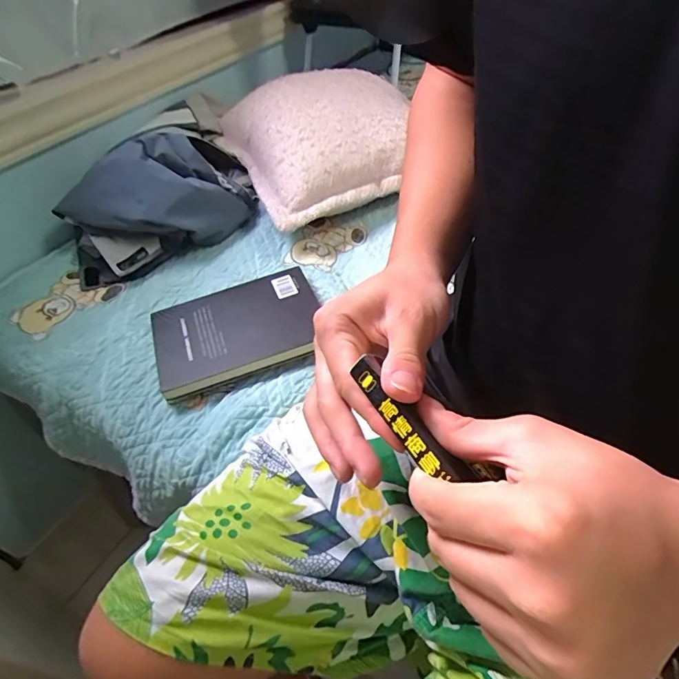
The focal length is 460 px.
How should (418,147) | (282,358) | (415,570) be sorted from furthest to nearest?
(282,358) > (418,147) > (415,570)

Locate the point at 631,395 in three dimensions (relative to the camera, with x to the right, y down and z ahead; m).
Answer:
(0.128, 0.025, 0.201)

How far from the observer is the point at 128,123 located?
0.842 m

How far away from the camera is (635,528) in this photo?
152 mm

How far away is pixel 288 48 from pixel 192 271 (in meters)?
0.745

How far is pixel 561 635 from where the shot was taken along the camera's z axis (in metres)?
0.141

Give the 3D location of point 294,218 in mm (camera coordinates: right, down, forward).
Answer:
(-66, -177, 669)

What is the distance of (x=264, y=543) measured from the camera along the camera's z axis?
0.327 metres

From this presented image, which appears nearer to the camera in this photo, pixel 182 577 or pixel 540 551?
pixel 540 551

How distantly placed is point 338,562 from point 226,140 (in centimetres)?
83.0

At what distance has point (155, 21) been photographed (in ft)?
3.236

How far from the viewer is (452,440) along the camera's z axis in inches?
8.34

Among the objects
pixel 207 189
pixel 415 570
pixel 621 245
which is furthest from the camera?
pixel 207 189

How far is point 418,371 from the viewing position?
0.226 m

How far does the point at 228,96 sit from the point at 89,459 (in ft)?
2.665

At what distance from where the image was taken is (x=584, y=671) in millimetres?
141

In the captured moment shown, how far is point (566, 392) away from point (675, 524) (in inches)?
3.26

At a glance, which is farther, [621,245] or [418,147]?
[418,147]

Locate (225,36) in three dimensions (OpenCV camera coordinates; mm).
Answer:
(-252, -670, 1012)

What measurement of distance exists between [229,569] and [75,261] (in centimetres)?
63.3

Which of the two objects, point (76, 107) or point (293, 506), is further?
point (76, 107)

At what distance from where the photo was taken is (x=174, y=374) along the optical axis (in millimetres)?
529

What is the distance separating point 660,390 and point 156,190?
0.685m
